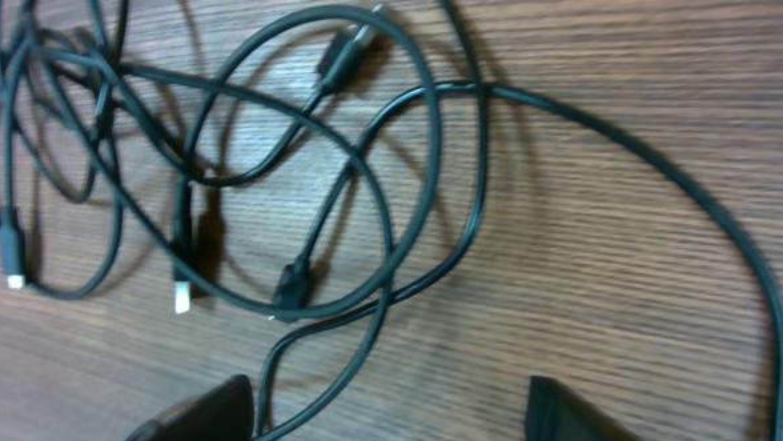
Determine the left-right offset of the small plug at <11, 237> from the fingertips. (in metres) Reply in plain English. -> Estimate: 0.194 metres left.
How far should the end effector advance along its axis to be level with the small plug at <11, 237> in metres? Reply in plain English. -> Close to 0.122 metres.
